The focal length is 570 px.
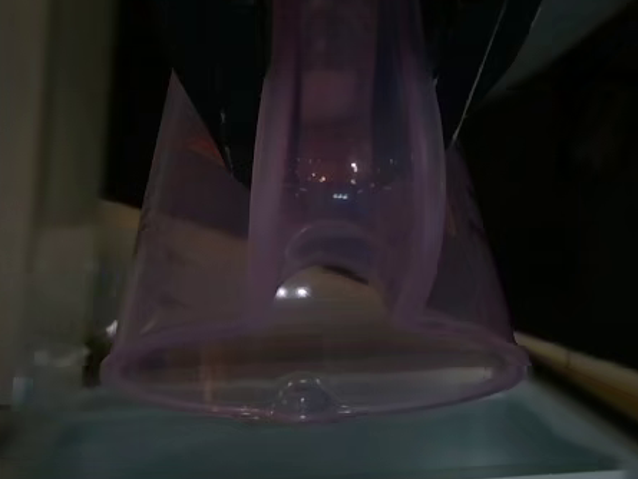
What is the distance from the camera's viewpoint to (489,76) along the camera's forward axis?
7.3cm

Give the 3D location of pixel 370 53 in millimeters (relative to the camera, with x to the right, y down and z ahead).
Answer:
(7, -24, 74)

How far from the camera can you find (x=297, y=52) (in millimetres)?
73

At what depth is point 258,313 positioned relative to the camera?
0.087m

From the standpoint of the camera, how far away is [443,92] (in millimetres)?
72

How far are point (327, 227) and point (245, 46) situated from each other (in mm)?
26

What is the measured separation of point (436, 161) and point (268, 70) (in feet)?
0.079

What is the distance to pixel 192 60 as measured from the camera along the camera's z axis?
0.223ft

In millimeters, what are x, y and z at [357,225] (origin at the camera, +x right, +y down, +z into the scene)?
(5, -2, 78)

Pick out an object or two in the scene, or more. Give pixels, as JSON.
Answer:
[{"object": "pale purple pitcher", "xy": [311, 266]}]

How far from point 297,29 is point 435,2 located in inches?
0.66

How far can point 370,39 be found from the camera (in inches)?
2.93

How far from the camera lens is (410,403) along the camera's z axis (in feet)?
0.444

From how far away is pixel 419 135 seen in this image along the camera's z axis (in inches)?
2.93

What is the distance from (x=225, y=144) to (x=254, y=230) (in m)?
0.012
